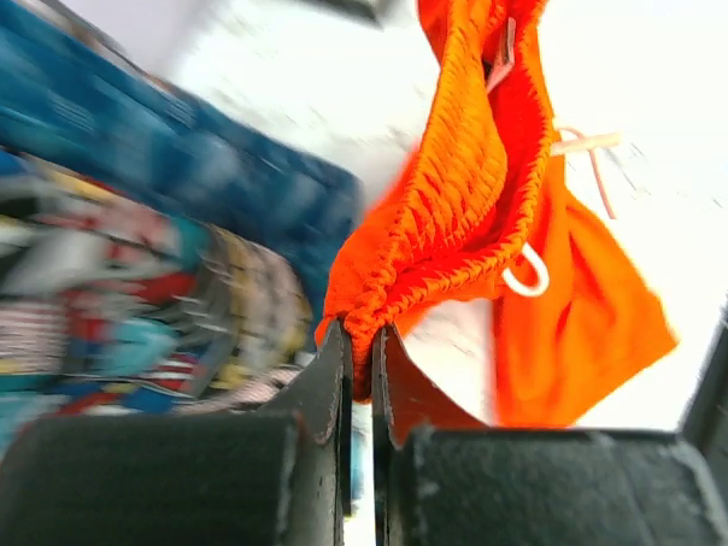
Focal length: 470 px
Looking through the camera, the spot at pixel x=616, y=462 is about 1.2 in away.
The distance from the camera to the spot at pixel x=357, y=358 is 4.4 in.
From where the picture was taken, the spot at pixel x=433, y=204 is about 6.8 in away.
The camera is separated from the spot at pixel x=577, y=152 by 19.9 in.
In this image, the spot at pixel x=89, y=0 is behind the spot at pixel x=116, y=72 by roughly 10.5 in.
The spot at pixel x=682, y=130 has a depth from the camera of 19.7 in.
